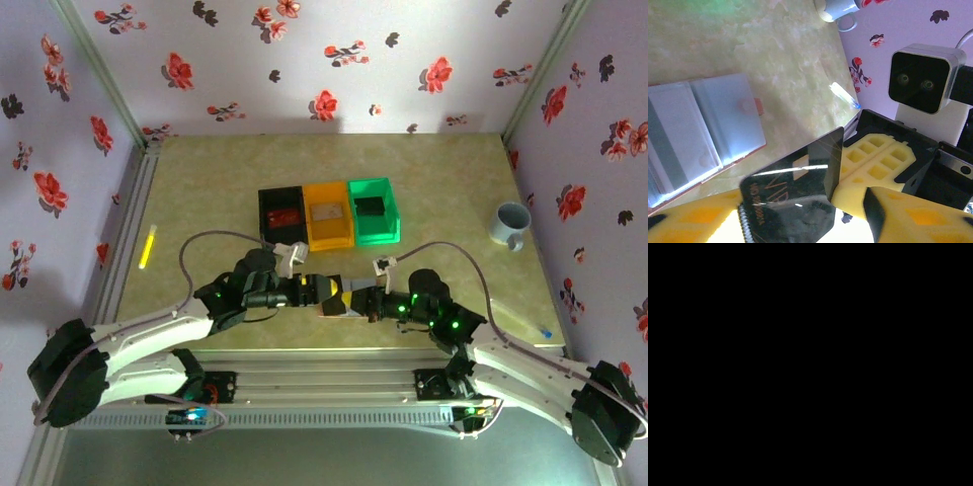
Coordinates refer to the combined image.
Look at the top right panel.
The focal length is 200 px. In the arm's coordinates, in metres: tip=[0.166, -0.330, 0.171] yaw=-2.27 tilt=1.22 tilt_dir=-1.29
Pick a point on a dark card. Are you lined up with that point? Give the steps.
Dark card: at (793, 188)
Where the gripper would land if lowered straight down: (672, 189)
Offset right in the picture ≈ -0.011 m (measured parallel to the ground, though from here the point appears right of the landing spot)
Offset up in the picture ≈ -0.003 m
Picture right, in the arm's axes = (cos(yaw), sin(yaw)) = (cos(-2.27), sin(-2.27)) = (-0.644, -0.765)
Picture up, in the arm's axes = (-sin(yaw), cos(yaw)) = (0.765, -0.644)
Move = offset right × picture right + offset up × picture up = -0.011 × (-0.644, -0.765) + (-0.003) × (0.765, -0.644) = (0.005, 0.010) m
Goal = tip + move = (0.166, -0.330) + (0.005, 0.010) = (0.171, -0.320) m
Length of the move = √(0.005² + 0.010²) = 0.011 m
Lined up (within 0.02 m)? 0.011 < 0.02, so yes
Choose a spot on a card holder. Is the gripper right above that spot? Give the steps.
Card holder: at (702, 123)
Where the gripper would land if lowered straight down: (672, 189)
Offset right in the picture ≈ 0.011 m
Offset up in the picture ≈ 0.065 m
Picture right, in the arm's axes = (cos(yaw), sin(yaw)) = (cos(-2.27), sin(-2.27)) = (-0.644, -0.765)
Picture up, in the arm's axes = (-sin(yaw), cos(yaw)) = (0.765, -0.644)
Move = offset right × picture right + offset up × picture up = 0.011 × (-0.644, -0.765) + 0.065 × (0.765, -0.644) = (0.043, -0.050) m
Goal = tip + move = (0.166, -0.330) + (0.043, -0.050) = (0.209, -0.380) m
Length of the move = √(0.043² + (-0.050)²) = 0.066 m
Lined up (within 0.02 m)? 0.066 ≥ 0.02, so no
